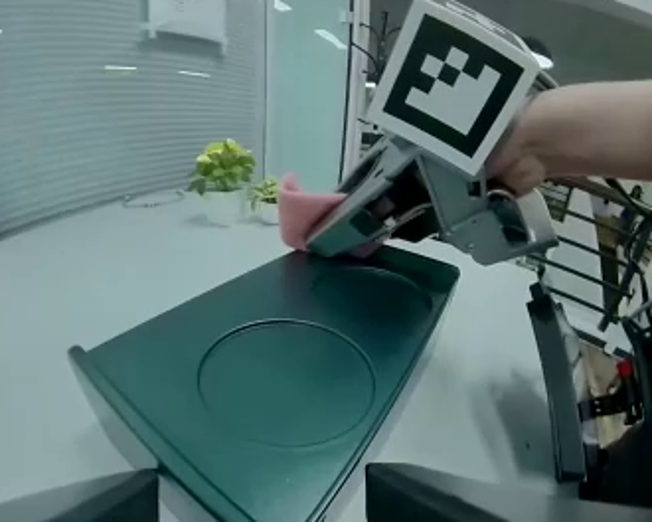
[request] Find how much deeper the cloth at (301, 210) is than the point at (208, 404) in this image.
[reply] 13.3 centimetres
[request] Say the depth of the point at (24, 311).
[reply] 23.3 centimetres
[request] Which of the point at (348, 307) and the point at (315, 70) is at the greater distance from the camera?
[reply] The point at (315, 70)
